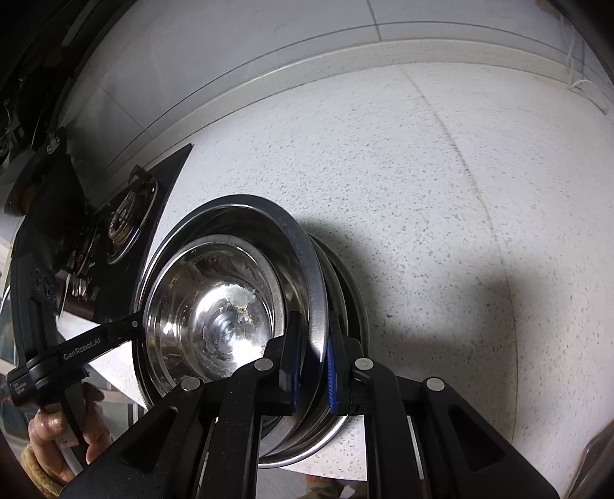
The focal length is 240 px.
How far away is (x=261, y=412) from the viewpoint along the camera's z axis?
0.07 meters

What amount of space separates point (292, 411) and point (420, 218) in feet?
0.54

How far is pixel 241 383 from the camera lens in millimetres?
68

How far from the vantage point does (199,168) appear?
0.35m

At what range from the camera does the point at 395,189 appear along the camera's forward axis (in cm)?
19.1

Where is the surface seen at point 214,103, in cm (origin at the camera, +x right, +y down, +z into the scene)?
(-19.4, -32.1, 38.6)

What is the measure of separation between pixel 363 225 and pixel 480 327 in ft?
0.40

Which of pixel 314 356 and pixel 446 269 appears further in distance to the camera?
pixel 446 269

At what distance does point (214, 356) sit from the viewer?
0.17 m

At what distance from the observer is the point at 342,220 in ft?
0.65

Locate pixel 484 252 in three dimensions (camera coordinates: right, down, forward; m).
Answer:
(0.131, -0.004, 0.140)

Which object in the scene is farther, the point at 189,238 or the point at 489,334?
the point at 189,238

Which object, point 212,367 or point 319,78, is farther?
point 319,78

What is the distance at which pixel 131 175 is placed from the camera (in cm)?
36.3

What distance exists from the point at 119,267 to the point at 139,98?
387 mm

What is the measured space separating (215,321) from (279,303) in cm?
8.1

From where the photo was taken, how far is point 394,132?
22.0cm

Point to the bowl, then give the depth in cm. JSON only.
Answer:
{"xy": [215, 314], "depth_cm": 17.7}
